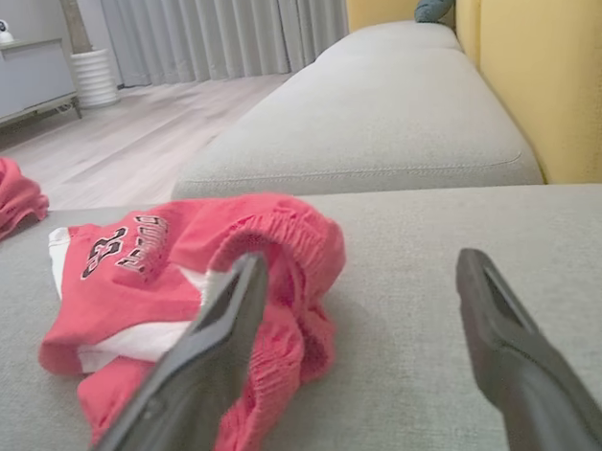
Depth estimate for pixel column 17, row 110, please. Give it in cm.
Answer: around 276.7 cm
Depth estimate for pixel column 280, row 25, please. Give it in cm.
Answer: around 377.7 cm
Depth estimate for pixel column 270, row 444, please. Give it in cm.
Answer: around 21.8 cm
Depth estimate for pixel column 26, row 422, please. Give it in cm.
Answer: around 26.2 cm
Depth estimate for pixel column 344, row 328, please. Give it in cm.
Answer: around 27.3 cm
